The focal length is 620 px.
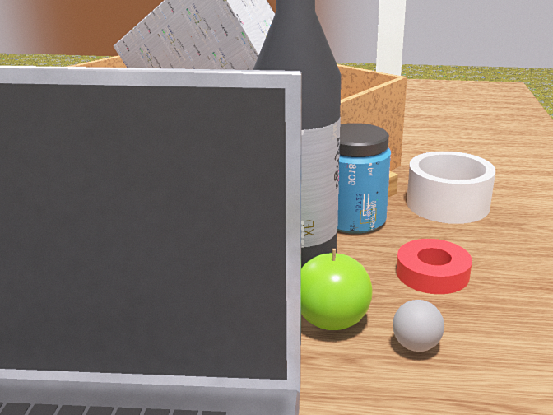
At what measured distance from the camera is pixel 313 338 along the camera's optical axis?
0.498 meters

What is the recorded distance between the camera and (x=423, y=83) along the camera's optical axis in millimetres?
1187

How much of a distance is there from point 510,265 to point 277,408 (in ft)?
0.971

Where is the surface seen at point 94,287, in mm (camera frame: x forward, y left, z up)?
(416, 120, -53)

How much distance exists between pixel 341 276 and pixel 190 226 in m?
0.142

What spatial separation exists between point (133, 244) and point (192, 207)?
0.048 m

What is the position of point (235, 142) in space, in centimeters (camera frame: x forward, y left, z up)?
(37.0, 2.4, 3.9)

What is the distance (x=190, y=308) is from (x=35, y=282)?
104mm

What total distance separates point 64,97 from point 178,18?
0.398 meters

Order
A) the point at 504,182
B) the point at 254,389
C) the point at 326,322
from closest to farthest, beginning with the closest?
the point at 254,389 < the point at 326,322 < the point at 504,182

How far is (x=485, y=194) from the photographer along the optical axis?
2.177ft

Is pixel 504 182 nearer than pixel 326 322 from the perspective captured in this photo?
No

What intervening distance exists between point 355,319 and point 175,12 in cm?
44.2

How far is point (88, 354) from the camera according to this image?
43.5 centimetres

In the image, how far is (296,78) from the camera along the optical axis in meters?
0.353

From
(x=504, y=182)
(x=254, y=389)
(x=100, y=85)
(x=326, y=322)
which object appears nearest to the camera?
(x=100, y=85)

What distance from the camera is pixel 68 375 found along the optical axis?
44.4 centimetres

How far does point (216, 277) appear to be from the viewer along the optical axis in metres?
0.404

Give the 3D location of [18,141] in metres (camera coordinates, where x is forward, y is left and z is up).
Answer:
(0.384, 0.156, 0.040)

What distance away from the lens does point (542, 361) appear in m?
0.463

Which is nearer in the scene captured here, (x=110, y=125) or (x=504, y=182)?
(x=110, y=125)

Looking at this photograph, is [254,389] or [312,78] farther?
[312,78]

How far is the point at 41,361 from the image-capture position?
0.441 metres
